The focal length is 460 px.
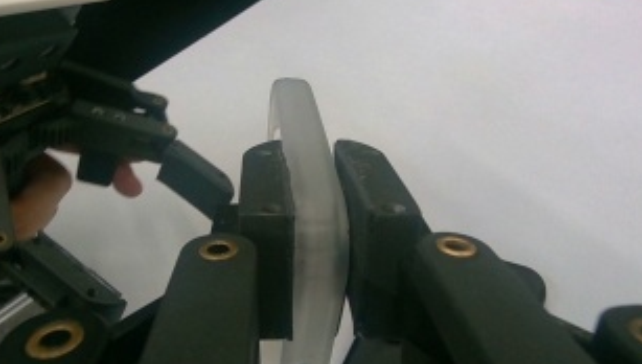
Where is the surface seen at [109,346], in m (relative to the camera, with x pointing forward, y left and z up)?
(0.058, 0.028, -0.022)

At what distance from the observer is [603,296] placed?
9.10 inches

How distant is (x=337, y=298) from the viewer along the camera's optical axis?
0.093 metres

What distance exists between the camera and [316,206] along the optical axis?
9.3 cm

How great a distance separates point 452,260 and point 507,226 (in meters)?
0.212

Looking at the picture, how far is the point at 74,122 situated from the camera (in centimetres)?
19.2

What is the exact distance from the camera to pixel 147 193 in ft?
1.232

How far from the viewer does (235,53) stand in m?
0.483

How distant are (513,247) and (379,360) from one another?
0.319 ft

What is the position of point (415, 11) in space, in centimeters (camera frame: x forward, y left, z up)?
(43.3, -8.6, 15.8)

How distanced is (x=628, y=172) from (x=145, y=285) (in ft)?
1.018

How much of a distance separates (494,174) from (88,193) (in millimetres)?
337

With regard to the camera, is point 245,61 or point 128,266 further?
point 245,61

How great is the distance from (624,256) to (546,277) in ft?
0.123

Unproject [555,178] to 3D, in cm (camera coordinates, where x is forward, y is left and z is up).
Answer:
(28.0, -13.6, 0.2)

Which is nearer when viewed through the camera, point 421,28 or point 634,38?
point 634,38

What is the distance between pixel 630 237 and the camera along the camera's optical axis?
24.6 cm

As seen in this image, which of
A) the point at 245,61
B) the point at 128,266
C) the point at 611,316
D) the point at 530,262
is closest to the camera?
the point at 611,316

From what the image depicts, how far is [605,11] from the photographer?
1.176 feet

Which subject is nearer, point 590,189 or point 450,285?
point 450,285

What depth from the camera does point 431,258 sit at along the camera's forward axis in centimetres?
7.4

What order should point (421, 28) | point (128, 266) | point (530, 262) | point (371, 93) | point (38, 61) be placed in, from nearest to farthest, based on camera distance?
point (38, 61), point (530, 262), point (128, 266), point (371, 93), point (421, 28)

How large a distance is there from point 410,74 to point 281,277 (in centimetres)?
32.3
